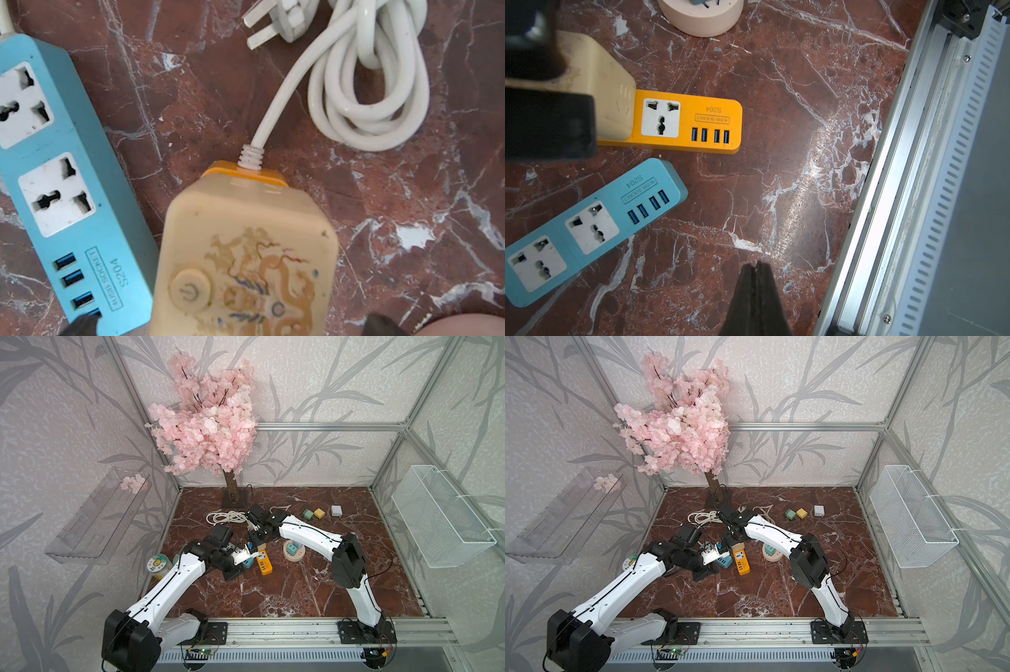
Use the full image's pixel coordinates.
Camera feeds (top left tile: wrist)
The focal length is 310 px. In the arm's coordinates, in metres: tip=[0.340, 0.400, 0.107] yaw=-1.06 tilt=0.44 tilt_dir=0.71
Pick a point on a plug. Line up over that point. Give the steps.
Plug: at (244, 293)
Going straight down, the gripper lands at: (234, 320)
Offset right in the image ≈ 0.003 m
Offset up in the image ≈ 0.009 m
Image right, in the arm's axes = (cos(yaw), sin(yaw)) = (cos(-1.06), sin(-1.06)) = (0.489, -0.872)
Image up, in the arm's axes = (-sin(yaw), cos(yaw)) = (0.872, 0.489)
Move = offset right × image right + offset up × image up = 0.003 × (0.489, -0.872) + 0.009 × (0.872, 0.489) = (0.009, 0.002) m
Goal = tip + move = (0.340, 0.400) + (0.009, 0.002) = (0.349, 0.402) m
Length of the move = √(0.009² + 0.002²) = 0.009 m
Lined up before the move (within 0.02 m)? 0.009 < 0.02, so yes
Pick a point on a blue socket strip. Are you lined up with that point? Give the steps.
Blue socket strip: at (55, 176)
Going straight down, the gripper lands at: (234, 320)
Offset right in the image ≈ -0.101 m
Offset up in the image ≈ 0.034 m
Image right, in the arm's axes = (cos(yaw), sin(yaw)) = (cos(-1.06), sin(-1.06)) = (0.489, -0.872)
Image up, in the arm's axes = (-sin(yaw), cos(yaw)) = (0.872, 0.489)
Move = offset right × image right + offset up × image up = -0.101 × (0.489, -0.872) + 0.034 × (0.872, 0.489) = (-0.020, 0.105) m
Goal = tip + move = (0.340, 0.400) + (-0.020, 0.105) = (0.320, 0.505) m
Length of the move = √((-0.020)² + 0.105²) = 0.107 m
Lined up (within 0.02 m)? 0.107 ≥ 0.02, so no
